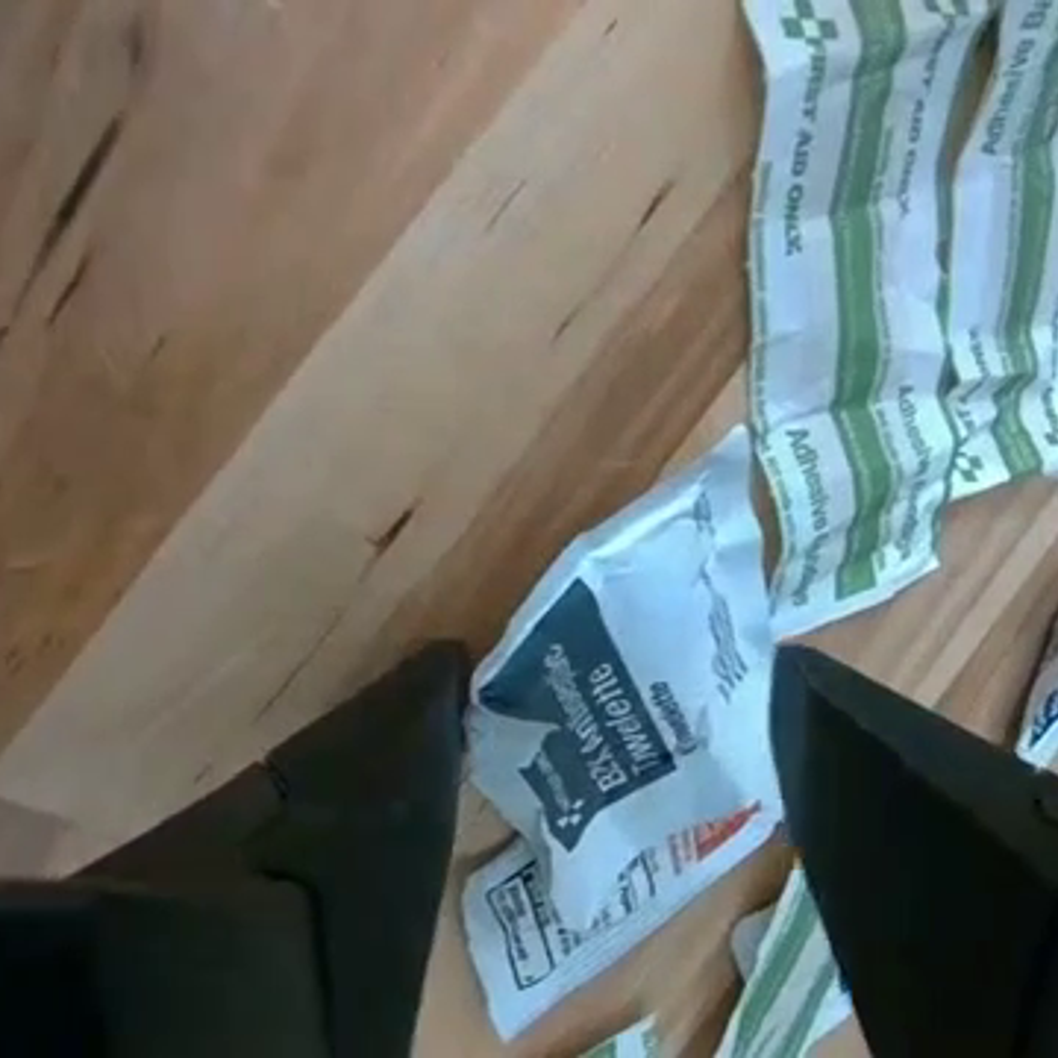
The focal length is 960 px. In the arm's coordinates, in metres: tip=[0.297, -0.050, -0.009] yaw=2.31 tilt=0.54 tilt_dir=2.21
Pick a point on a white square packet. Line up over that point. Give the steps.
White square packet: pixel (595, 747)
Where the gripper would land: (609, 696)
Offset right in the image ≈ -0.002 m
Offset up in the image ≈ -0.006 m
Image right, in the arm's axes = (cos(yaw), sin(yaw)) = (cos(2.31), sin(2.31)) = (-0.674, 0.739)
Image up, in the arm's axes = (-sin(yaw), cos(yaw)) = (-0.739, -0.674)
Move = offset right × image right + offset up × image up = -0.002 × (-0.674, 0.739) + (-0.006) × (-0.739, -0.674) = (0.006, 0.003) m
Goal = tip + move = (0.297, -0.050) + (0.006, 0.003) = (0.303, -0.047) m
Distance to move = √(0.006² + 0.003²) = 0.007 m
Lined up before moving (within 0.02 m)? 0.007 < 0.02, so yes
